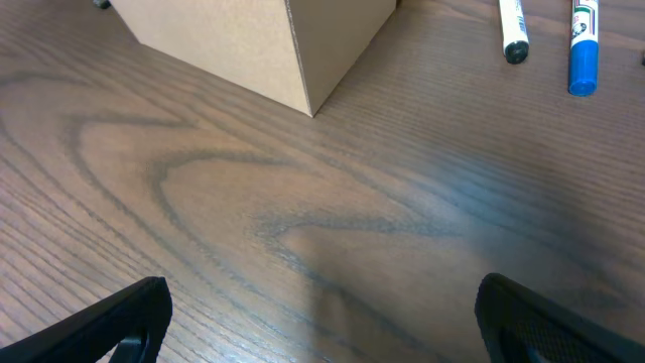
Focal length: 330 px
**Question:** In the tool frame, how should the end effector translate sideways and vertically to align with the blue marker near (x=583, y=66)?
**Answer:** It's 17.4 cm right and 5.1 cm up.

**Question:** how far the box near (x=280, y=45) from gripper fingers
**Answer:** 15.0 cm.

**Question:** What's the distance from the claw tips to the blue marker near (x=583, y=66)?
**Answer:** Around 24.0 cm, I'd say.

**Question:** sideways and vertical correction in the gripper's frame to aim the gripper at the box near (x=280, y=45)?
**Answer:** Shift 2.4 cm left and 6.3 cm up.

